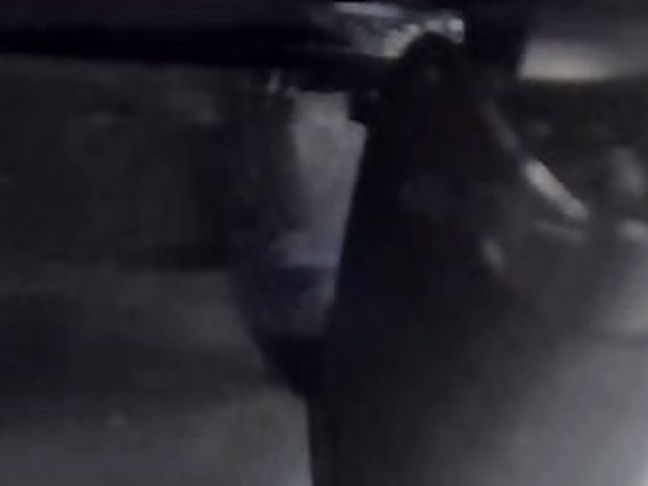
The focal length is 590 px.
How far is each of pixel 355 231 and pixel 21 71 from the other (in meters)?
0.041

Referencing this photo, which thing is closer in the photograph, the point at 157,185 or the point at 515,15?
the point at 515,15

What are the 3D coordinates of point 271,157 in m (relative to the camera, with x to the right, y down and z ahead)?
(-0.006, -0.010, 0.071)

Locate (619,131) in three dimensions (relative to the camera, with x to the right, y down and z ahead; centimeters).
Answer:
(2.2, -0.9, 4.8)

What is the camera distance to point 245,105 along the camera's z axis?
0.224 ft

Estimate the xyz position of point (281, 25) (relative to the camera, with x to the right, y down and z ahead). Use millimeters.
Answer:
(-4, -21, 55)

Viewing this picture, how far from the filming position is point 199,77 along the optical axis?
6.6cm

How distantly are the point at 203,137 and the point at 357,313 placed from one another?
27 millimetres

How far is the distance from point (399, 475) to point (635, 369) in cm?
2.6

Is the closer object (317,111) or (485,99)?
(485,99)

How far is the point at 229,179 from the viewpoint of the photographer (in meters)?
0.070

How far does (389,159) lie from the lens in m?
0.057

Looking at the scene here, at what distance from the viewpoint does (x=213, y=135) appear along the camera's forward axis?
0.068 meters

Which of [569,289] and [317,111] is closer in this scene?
[569,289]

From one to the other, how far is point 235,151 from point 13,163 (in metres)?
0.026

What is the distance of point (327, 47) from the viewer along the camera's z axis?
0.066m

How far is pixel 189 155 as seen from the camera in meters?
0.068

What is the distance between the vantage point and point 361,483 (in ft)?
0.235

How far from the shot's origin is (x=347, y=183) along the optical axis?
7.3 centimetres
